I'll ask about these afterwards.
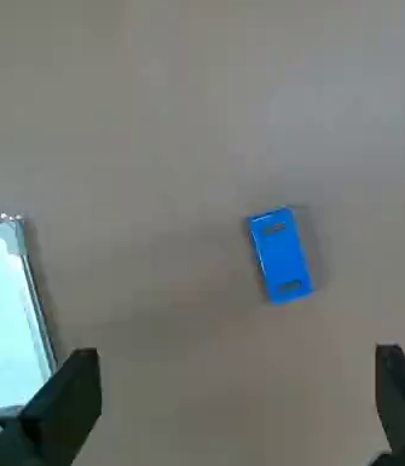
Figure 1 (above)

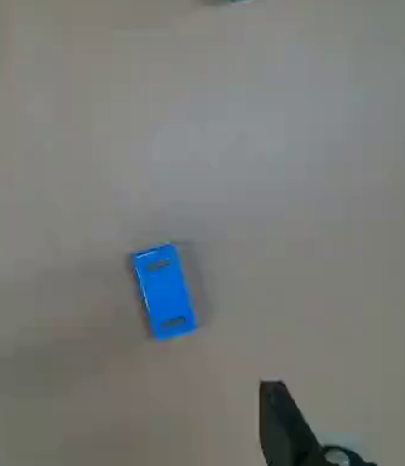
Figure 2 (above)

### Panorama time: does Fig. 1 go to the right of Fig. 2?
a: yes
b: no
b: no

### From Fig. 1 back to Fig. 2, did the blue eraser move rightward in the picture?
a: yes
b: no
b: no

